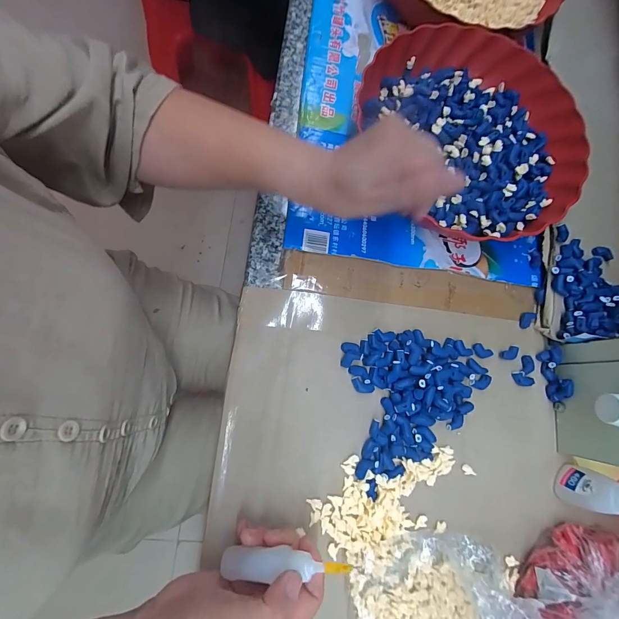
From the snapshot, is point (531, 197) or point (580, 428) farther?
point (531, 197)

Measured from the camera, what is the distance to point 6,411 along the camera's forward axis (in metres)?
0.17

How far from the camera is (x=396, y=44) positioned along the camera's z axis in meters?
0.34

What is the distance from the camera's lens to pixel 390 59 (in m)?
0.35

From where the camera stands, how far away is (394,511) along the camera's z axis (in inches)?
10.94

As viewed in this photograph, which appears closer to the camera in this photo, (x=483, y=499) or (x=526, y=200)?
(x=483, y=499)

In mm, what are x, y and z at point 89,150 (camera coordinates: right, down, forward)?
(-172, -124, 255)

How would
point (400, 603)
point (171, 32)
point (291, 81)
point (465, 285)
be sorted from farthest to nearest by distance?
point (171, 32) → point (291, 81) → point (465, 285) → point (400, 603)

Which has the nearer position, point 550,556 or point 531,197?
point 550,556

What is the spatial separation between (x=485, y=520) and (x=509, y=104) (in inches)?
17.65

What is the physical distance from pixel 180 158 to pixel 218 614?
0.32 metres

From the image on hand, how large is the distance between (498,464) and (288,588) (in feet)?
0.73

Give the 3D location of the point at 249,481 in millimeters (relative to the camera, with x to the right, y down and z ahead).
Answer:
(-51, 147, 280)

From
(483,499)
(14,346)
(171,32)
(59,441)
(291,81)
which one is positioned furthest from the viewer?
(171,32)

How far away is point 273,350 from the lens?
1.005 feet

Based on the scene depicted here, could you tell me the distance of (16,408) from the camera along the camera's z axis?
172mm

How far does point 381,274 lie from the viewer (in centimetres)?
33.6

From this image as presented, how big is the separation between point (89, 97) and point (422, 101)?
0.30 m

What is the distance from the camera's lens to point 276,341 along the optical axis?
12.15 inches

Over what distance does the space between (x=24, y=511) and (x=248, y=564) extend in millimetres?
139

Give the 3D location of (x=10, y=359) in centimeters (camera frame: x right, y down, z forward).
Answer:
(-15.5, 2.6, 17.0)

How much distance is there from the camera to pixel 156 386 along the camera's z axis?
1.022ft

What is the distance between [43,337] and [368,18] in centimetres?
48.9
